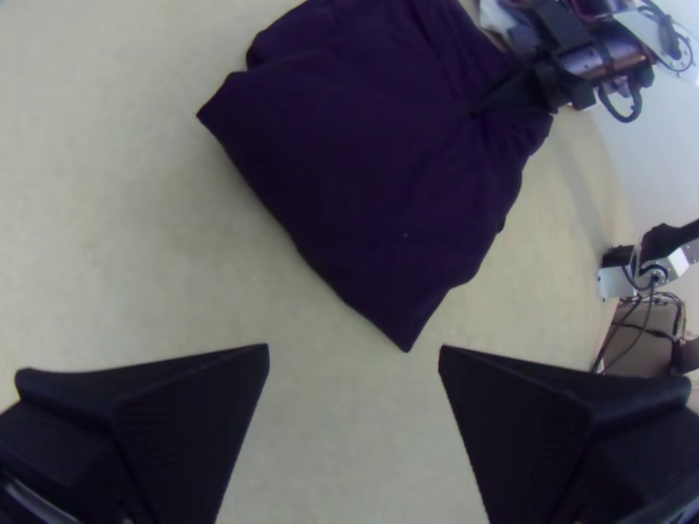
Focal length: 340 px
Question: How far does point 552,99 lie from the point of view of this shot (inches)?
Answer: 10 inches.

Question: Camera-to-point 386,317 range (inches)?
Answer: 9 inches.

Question: Less than 20 inches between the lens and point 340,371? Return a boolean.
Answer: True

Question: Point 359,382 nearer to the lens than point 440,26? Return a boolean.
Answer: True

